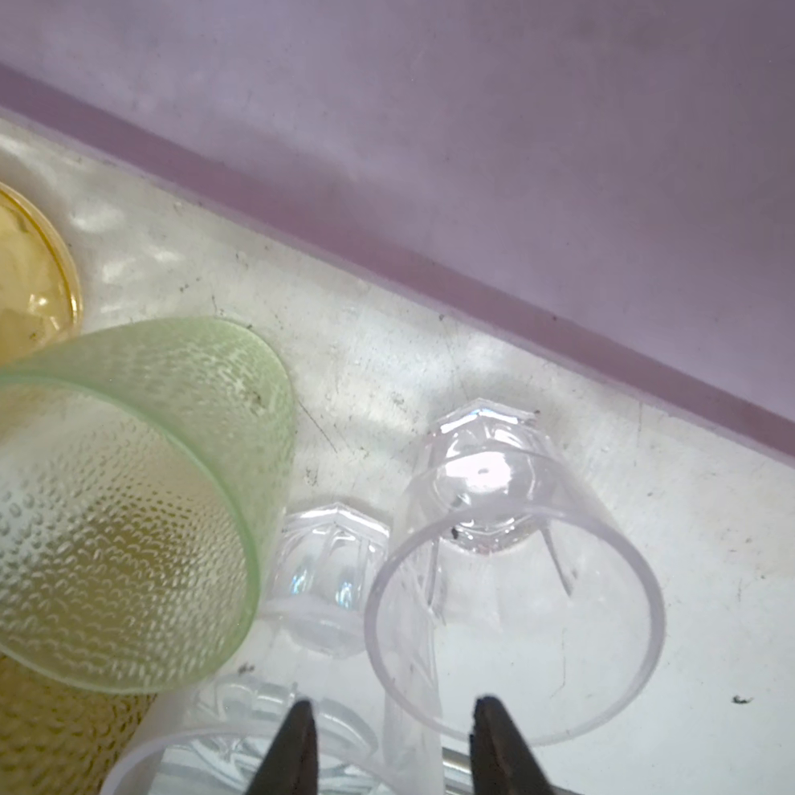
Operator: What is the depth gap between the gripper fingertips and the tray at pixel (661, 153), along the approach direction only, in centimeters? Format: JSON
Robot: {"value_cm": 9.1}
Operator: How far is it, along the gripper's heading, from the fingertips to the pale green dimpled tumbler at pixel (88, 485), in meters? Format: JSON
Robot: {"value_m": 0.065}
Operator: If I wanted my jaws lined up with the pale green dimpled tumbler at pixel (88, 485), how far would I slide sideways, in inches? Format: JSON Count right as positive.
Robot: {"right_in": -3.4}
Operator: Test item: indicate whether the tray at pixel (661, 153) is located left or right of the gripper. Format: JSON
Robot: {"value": "right"}
